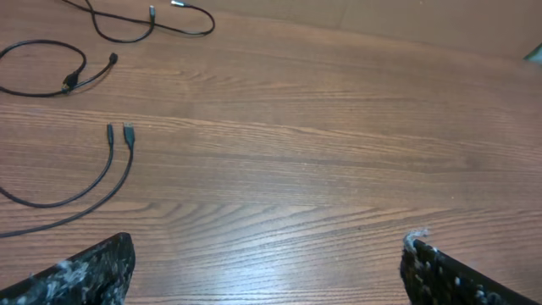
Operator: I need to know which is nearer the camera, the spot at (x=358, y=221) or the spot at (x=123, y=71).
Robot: spot at (x=358, y=221)
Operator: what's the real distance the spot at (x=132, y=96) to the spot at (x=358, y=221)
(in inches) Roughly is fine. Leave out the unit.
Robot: 18
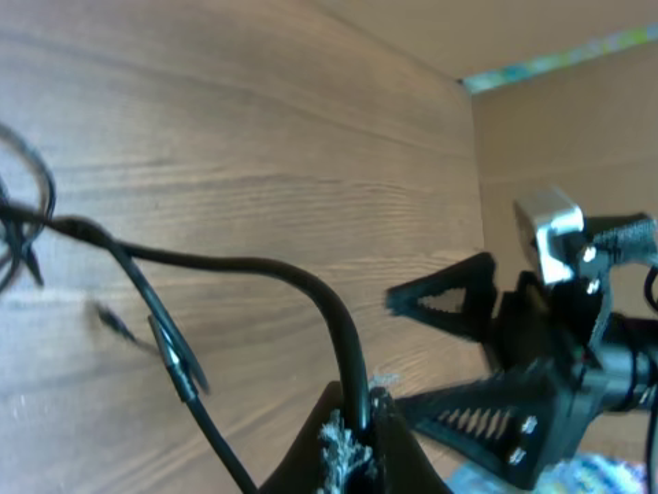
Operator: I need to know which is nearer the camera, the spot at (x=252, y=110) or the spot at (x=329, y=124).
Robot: spot at (x=252, y=110)
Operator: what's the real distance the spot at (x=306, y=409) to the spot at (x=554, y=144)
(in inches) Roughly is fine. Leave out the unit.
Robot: 30
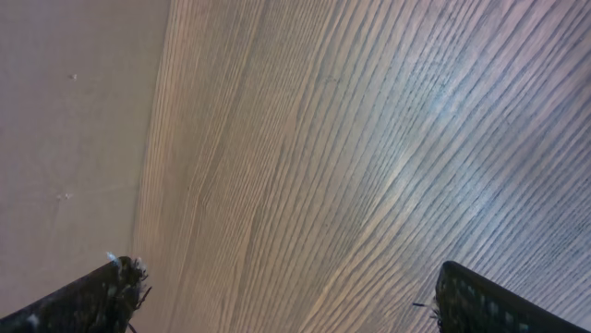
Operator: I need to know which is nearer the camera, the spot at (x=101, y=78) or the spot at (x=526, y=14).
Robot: spot at (x=526, y=14)
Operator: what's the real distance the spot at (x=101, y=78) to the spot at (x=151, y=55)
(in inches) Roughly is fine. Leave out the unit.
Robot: 3
